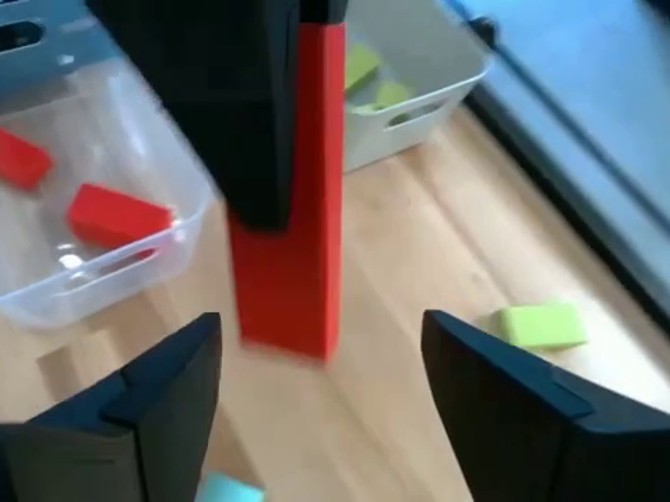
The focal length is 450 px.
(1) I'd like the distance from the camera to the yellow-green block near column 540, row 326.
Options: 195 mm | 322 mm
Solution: 322 mm
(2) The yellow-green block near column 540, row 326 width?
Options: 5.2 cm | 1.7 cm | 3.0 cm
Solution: 3.0 cm
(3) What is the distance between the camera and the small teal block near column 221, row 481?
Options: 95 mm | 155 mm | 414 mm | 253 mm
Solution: 253 mm
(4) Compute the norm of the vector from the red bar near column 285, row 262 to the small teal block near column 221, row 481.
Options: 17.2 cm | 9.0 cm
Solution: 17.2 cm
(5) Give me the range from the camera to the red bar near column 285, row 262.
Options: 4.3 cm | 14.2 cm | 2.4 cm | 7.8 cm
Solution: 14.2 cm
